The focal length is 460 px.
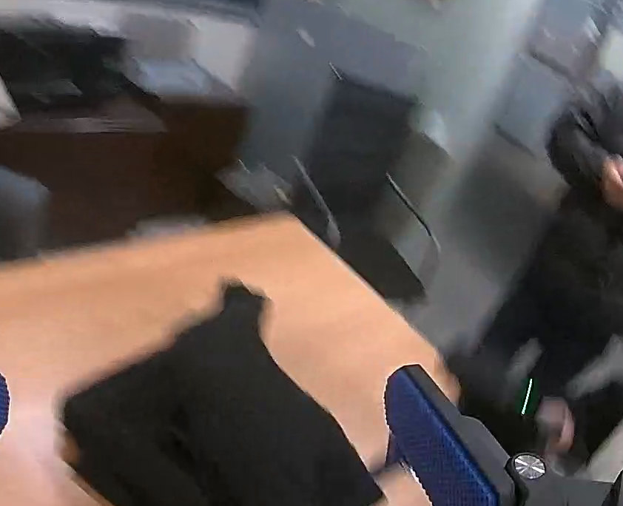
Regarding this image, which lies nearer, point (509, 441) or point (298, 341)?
point (509, 441)

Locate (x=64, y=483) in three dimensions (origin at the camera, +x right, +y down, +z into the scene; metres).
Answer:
(-0.246, 0.252, 0.386)

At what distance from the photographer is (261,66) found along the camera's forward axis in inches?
92.17

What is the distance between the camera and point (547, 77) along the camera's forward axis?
162.0 centimetres

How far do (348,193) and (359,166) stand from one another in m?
0.123

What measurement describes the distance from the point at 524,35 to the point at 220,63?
153.9 cm

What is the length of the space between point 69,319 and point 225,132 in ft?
5.198

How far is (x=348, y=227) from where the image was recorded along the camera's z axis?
1830mm

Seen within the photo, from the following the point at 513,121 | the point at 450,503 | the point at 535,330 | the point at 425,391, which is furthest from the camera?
the point at 513,121

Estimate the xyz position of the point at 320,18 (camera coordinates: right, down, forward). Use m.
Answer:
(0.098, -1.169, 2.087)

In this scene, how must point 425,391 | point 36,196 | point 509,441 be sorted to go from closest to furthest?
point 425,391 → point 509,441 → point 36,196

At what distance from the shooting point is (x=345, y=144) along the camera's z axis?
5.724 ft

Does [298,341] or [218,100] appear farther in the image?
[218,100]

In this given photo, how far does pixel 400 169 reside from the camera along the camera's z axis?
215.1cm

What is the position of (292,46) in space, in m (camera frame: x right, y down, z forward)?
(-0.058, -1.071, 2.211)

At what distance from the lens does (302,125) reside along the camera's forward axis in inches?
89.32

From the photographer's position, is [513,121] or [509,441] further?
[513,121]

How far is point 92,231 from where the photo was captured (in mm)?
1645

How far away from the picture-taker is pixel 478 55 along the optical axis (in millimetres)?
1787

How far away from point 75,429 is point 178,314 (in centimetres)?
26.7

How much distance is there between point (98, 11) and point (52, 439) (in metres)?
1.760

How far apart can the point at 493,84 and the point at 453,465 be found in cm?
201.7

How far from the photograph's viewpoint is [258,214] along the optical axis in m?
2.010
